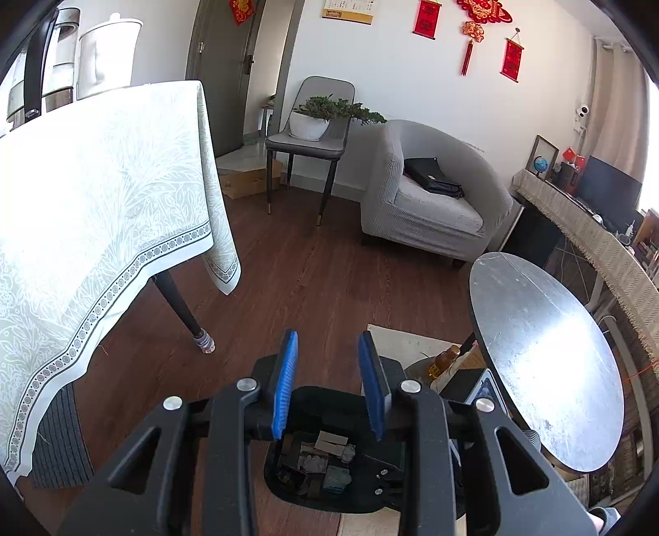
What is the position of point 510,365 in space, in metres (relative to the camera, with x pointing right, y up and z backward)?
(0.218, -0.109, -0.228)

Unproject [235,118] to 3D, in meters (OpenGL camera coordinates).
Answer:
(-0.939, 1.589, -2.128)

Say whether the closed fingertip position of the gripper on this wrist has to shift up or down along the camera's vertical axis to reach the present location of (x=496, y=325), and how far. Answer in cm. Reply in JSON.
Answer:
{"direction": "down", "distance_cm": 3.4}

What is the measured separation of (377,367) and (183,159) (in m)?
0.368

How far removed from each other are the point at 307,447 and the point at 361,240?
3.486ft

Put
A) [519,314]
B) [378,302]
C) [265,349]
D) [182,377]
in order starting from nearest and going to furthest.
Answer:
[519,314] < [182,377] < [265,349] < [378,302]

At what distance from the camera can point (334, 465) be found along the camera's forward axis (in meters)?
0.509

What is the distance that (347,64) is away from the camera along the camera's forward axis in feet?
3.887

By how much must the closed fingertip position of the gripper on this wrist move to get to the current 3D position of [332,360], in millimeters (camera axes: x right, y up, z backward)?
(16, -247, -652)

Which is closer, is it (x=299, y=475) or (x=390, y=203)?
(x=299, y=475)

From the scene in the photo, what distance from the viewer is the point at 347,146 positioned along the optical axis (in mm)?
1513

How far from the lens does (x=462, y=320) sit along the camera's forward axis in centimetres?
103.6

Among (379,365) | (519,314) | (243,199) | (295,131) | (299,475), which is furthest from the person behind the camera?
(243,199)

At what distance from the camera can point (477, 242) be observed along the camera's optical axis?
112.4 centimetres

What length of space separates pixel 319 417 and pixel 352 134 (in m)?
1.554

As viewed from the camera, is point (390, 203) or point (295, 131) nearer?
point (390, 203)

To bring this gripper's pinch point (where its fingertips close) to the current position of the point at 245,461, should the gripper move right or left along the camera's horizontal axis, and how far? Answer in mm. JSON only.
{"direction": "left", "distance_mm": 22}

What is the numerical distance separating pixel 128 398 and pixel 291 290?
0.726 meters

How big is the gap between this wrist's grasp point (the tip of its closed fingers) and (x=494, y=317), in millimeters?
280

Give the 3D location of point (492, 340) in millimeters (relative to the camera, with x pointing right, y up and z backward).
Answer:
(202, -82, -255)

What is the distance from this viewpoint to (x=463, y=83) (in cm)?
108.9

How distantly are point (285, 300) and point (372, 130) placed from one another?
47.16 inches

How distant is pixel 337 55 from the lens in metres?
1.151

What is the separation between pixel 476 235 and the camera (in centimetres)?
109.5

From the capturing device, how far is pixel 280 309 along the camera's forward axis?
0.908 m

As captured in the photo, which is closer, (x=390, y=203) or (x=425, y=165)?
(x=390, y=203)

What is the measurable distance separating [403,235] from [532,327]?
36.69 inches
